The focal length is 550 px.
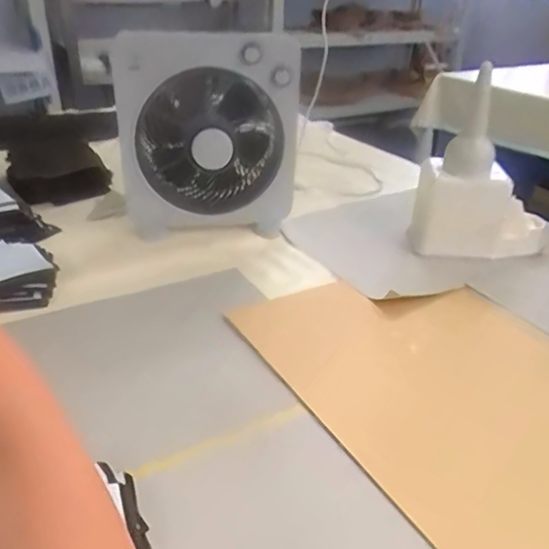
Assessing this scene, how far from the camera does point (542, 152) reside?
205.4cm

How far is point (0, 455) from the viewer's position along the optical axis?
27.5 cm

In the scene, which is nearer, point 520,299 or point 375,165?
point 520,299

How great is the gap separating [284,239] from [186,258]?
19.2 centimetres

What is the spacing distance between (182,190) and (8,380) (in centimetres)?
81.0

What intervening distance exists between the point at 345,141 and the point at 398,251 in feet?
1.695

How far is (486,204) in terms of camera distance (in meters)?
1.014

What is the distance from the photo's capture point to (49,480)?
286 millimetres

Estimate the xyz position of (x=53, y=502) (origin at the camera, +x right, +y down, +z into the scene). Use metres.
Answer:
(-0.116, 0.120, 0.287)

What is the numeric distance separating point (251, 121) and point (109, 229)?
35.2cm

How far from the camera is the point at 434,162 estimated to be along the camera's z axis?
1072mm

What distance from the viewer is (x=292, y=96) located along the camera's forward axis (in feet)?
3.302

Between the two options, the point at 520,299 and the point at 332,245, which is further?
the point at 332,245

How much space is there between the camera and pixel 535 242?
1.019 m

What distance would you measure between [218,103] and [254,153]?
0.114m

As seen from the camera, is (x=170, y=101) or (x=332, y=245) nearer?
(x=170, y=101)

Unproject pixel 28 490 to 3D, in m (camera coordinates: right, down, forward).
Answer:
(-0.127, 0.112, 0.282)

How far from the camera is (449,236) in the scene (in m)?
1.189

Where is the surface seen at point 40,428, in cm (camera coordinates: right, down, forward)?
(-12.2, 8.0, 28.4)

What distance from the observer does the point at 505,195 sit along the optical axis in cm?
96.5

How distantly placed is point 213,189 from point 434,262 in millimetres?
457
